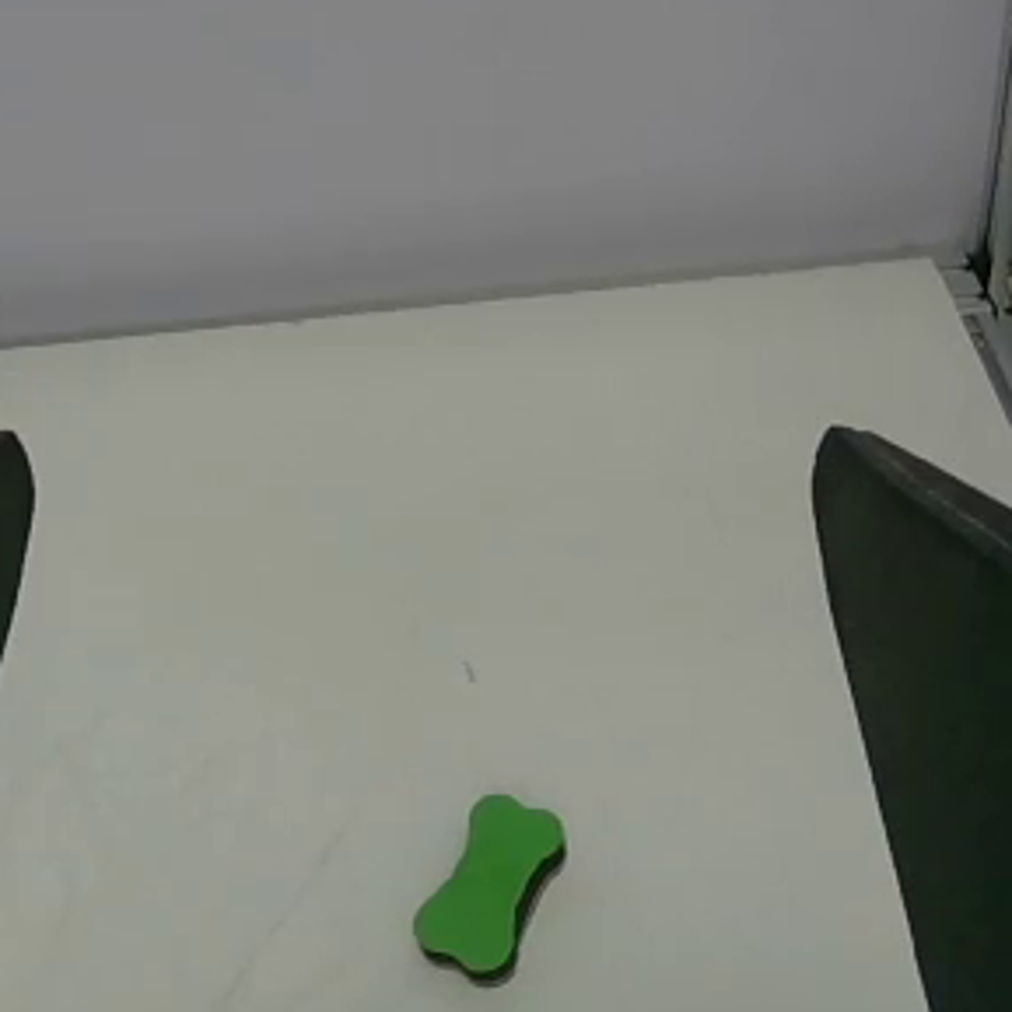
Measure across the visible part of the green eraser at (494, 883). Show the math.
Real size ≈ 6.9 cm
Opposite edges: (453, 966), (531, 809)
Size in pixels = √((531 − 453)² + (966 − 809)²) = 175 px
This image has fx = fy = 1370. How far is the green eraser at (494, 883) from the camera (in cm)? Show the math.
Distance from the camera = focal length × real size ÷ size in pixels = 1370 × 6.9 ÷ 175 = 54.0 cm
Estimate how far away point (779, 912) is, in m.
0.531
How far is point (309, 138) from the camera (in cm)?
82.0
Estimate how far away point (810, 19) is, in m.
0.766
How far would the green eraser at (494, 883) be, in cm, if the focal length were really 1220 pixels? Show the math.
Distance from the camera = focal length × real size ÷ size in pixels = 1220 × 6.9 ÷ 175 = 48.1 cm
